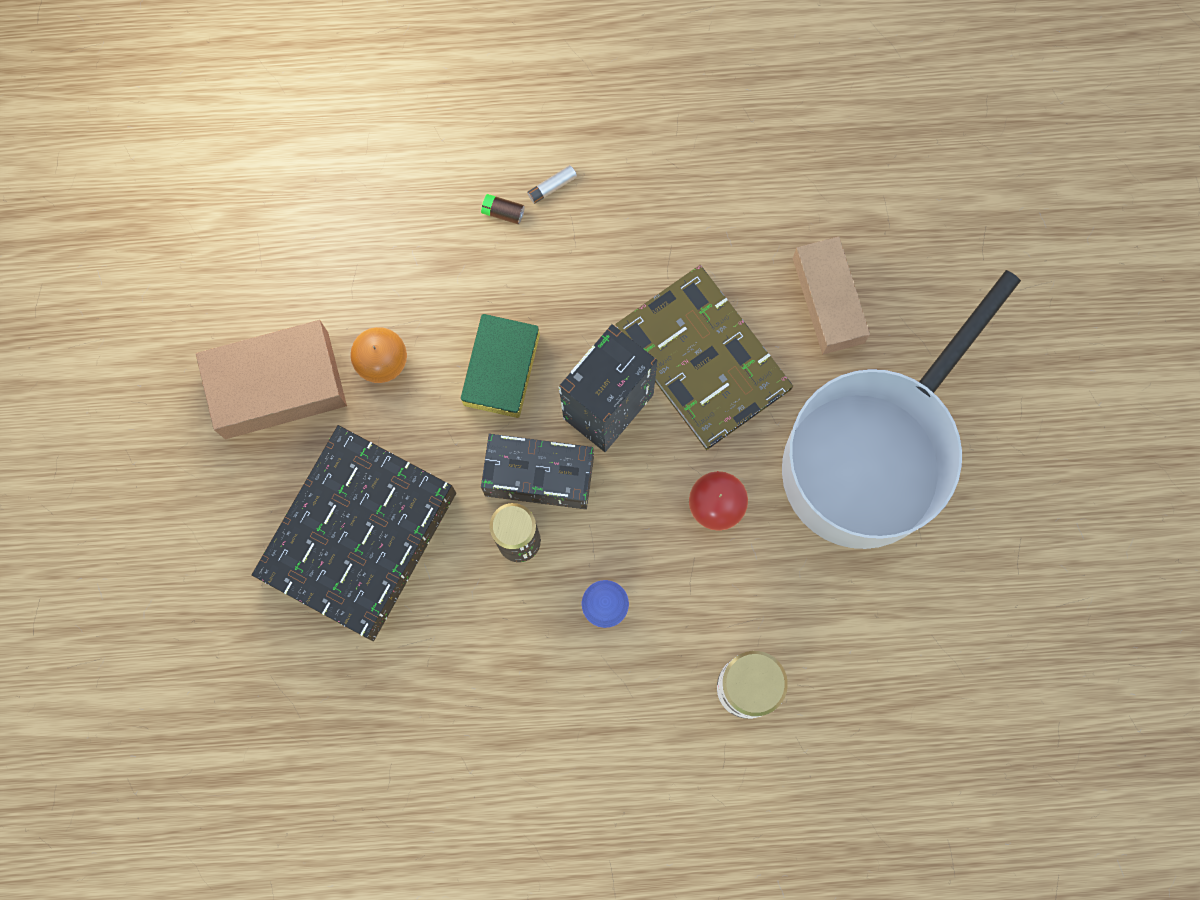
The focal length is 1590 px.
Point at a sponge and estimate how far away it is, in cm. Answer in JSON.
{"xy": [500, 365], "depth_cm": 194.8}
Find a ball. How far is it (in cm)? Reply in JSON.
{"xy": [605, 603], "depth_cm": 187.1}
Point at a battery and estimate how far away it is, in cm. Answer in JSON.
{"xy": [552, 184], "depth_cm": 201.1}
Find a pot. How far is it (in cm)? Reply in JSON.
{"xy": [880, 446], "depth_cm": 195.7}
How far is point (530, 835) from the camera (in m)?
1.88
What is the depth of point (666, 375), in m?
1.96
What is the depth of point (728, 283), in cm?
200.3
